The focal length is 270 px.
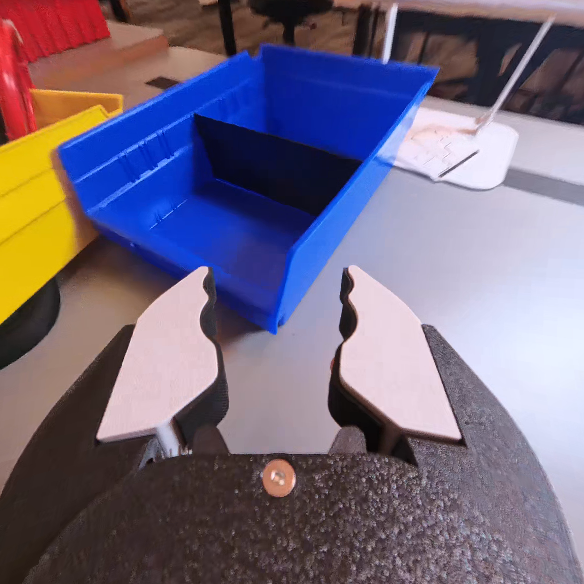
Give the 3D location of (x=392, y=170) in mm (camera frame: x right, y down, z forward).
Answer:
(125, -154, 350)

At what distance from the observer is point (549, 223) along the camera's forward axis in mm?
296

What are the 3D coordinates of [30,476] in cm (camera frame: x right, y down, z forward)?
(-5.1, 3.6, 5.2)

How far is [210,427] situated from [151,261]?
21.4cm

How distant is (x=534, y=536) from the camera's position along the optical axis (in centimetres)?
4.9

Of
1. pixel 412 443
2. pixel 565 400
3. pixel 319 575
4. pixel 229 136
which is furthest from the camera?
pixel 229 136

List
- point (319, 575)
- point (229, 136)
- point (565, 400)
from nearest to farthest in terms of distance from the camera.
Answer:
1. point (319, 575)
2. point (565, 400)
3. point (229, 136)

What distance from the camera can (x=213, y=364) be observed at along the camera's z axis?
0.076 metres

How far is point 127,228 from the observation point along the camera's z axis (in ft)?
0.714

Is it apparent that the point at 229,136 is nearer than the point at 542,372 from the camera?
No

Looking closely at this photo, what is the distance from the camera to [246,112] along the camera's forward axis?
34.4 cm

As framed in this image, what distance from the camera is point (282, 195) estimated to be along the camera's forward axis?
0.993ft

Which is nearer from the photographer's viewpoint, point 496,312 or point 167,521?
point 167,521

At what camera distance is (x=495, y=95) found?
1.656 metres

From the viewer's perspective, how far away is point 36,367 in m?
0.208

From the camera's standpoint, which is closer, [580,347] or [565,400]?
[565,400]

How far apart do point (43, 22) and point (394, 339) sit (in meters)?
0.872

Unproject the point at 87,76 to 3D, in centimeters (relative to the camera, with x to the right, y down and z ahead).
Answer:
(-42.1, -44.3, 53.0)

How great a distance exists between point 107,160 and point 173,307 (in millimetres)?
215

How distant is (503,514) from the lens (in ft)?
0.168

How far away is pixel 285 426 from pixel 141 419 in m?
0.144

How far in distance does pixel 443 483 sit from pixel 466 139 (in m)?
0.447

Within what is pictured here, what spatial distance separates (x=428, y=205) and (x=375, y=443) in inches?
12.12
